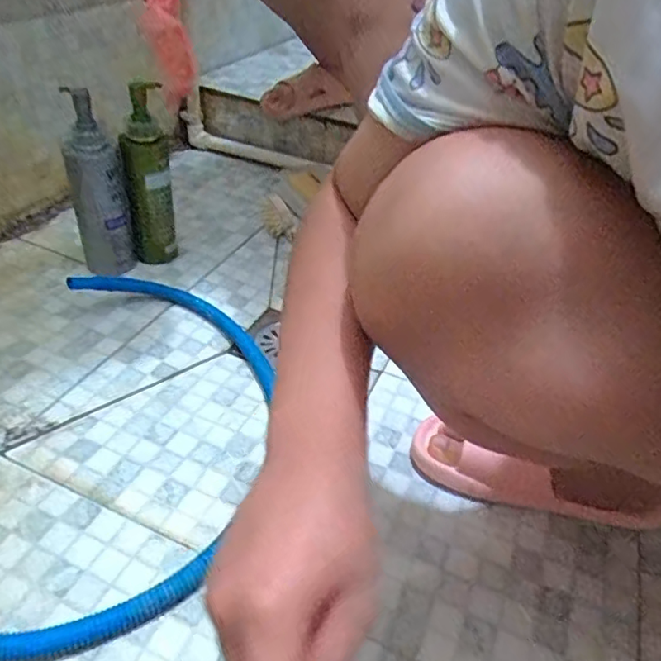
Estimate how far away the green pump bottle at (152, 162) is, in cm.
75.0
